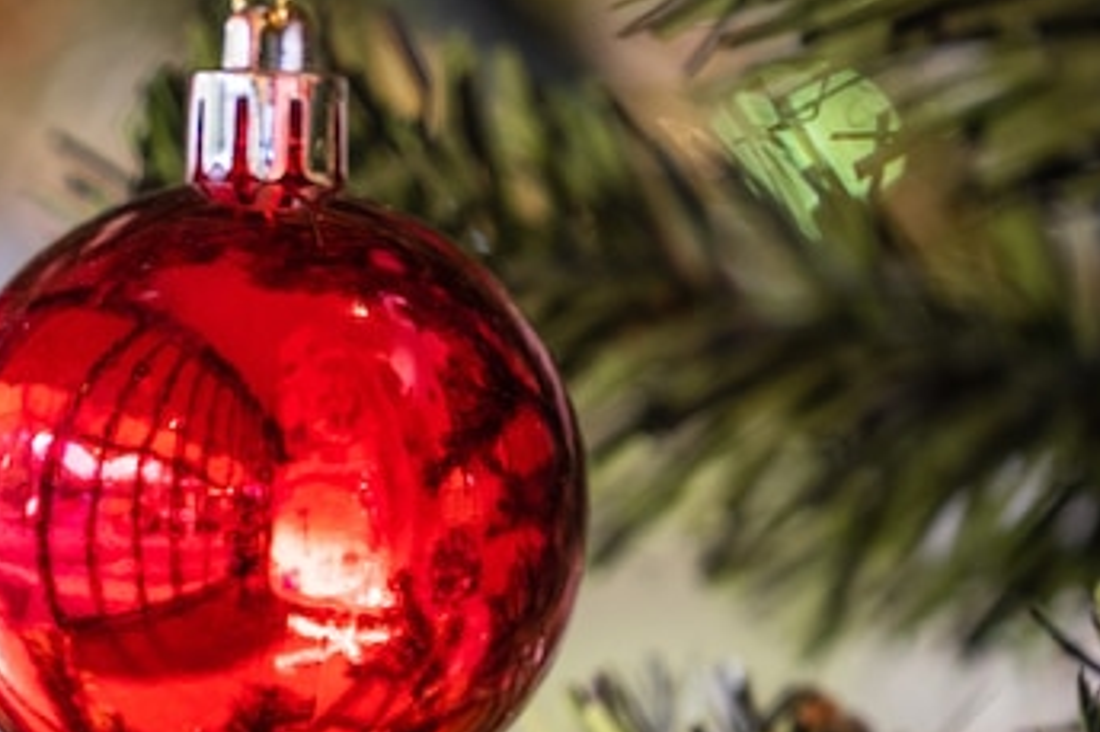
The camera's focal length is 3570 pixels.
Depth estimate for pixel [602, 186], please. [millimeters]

404

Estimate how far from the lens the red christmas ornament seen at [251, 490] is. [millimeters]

310

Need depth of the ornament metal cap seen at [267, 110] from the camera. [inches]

13.0

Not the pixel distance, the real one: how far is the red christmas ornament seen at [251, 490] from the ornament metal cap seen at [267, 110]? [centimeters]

4.1

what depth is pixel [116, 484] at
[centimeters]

31.2

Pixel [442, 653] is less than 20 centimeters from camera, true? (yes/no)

No

